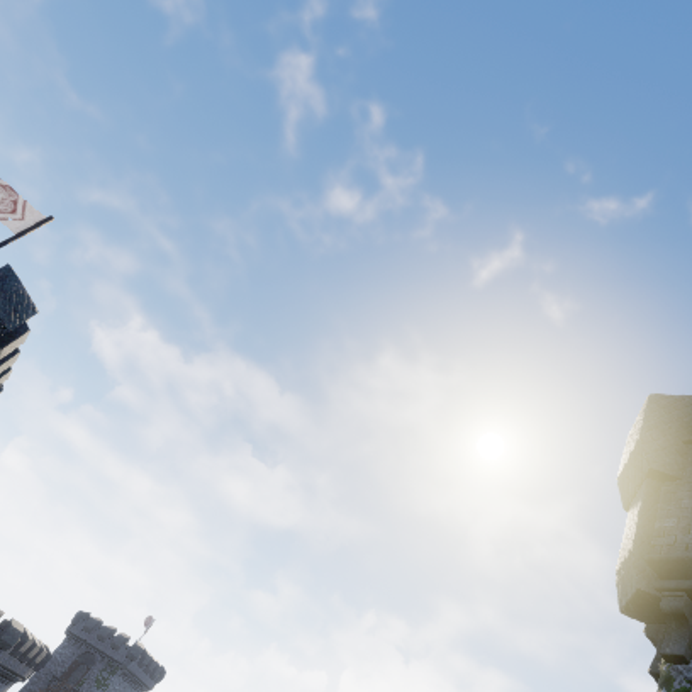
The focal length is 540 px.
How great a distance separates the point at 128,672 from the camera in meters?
72.0

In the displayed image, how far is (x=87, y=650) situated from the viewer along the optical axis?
73.4 meters

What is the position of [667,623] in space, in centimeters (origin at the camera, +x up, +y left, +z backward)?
(-389, -449, -681)

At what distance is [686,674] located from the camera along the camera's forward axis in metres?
6.26

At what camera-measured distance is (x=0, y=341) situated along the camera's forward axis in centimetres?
2091

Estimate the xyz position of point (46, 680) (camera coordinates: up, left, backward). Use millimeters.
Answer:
(-44320, 38530, -70996)

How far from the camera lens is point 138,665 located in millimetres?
72988

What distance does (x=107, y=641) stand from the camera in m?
73.6

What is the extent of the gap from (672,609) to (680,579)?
47 centimetres

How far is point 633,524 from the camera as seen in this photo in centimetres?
810

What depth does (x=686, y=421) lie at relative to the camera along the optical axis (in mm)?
9014

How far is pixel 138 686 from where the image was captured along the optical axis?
2972 inches

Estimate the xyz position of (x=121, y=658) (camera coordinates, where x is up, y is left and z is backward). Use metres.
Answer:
(-42.25, 29.41, -71.75)
